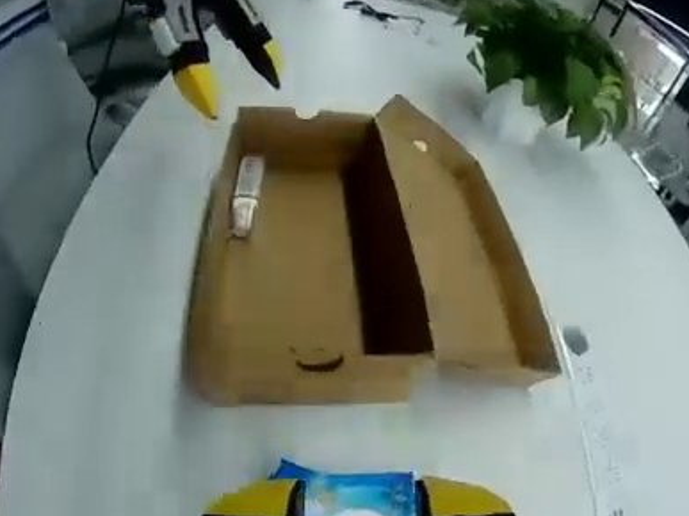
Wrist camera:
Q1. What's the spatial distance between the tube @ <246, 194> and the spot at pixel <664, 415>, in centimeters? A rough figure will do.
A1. about 60 centimeters

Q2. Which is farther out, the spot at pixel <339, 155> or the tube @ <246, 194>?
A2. the spot at pixel <339, 155>

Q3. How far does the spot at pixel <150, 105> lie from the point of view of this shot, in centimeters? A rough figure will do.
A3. about 53 centimeters

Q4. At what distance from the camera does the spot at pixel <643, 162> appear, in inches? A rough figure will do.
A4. about 85 inches

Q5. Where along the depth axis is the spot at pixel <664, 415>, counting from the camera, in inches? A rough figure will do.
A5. about 13 inches

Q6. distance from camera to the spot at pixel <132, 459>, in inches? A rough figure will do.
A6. about 9 inches

